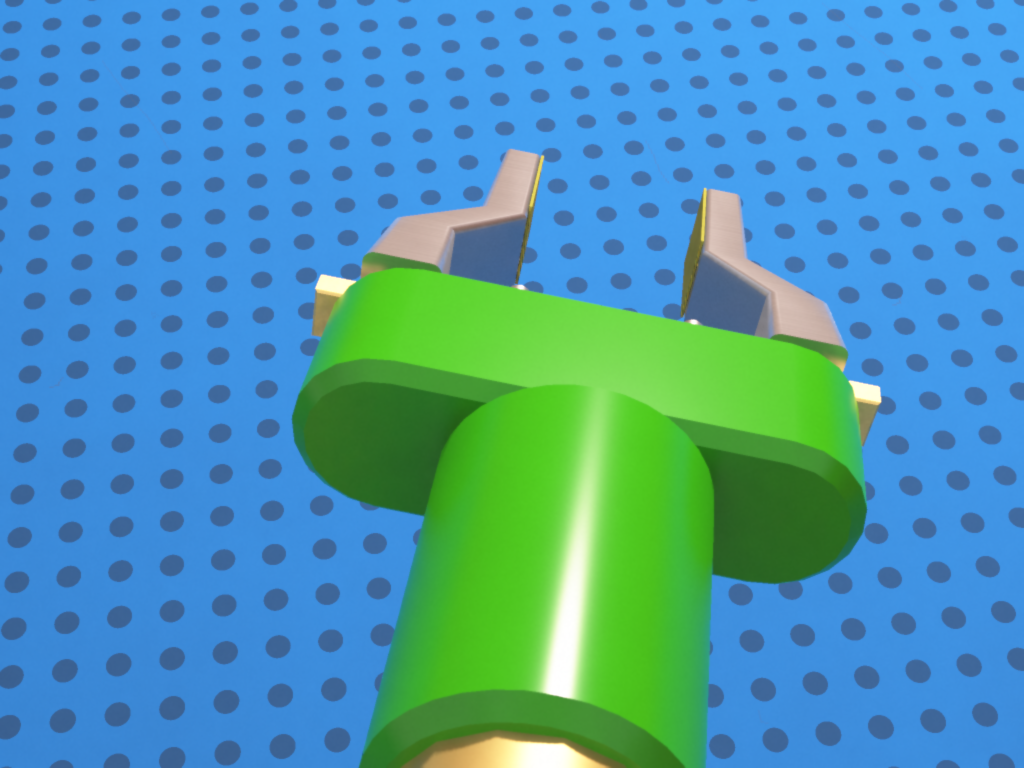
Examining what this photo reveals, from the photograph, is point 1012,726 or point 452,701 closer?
point 452,701

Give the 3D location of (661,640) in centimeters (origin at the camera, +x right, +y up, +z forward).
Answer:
(2.1, -3.7, 21.6)

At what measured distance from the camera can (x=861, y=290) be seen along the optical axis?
2.308ft

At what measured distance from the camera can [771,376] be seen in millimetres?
276

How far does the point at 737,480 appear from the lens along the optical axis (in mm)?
265

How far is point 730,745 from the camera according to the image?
577mm

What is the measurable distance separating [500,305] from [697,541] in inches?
2.53

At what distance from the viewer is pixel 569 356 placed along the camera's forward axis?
0.27 m

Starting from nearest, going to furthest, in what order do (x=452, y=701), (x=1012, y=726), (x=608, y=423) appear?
(x=452, y=701)
(x=608, y=423)
(x=1012, y=726)

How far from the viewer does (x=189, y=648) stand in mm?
597

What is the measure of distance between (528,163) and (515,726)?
6.62 inches

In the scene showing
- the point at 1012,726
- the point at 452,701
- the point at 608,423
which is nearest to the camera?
the point at 452,701

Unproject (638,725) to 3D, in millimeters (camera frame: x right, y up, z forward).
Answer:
(17, -45, 201)

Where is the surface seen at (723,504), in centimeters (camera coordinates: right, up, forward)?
(3.8, -2.1, 26.9)

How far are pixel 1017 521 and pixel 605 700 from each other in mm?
477

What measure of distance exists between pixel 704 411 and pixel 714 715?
0.34m

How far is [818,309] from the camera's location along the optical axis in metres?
0.31

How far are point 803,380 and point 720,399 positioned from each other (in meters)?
0.02

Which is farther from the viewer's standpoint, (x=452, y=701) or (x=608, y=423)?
(x=608, y=423)

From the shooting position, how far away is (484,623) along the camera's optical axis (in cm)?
21.1

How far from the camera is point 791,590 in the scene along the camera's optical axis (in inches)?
24.19

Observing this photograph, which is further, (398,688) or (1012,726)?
(1012,726)

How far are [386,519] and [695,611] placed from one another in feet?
1.34
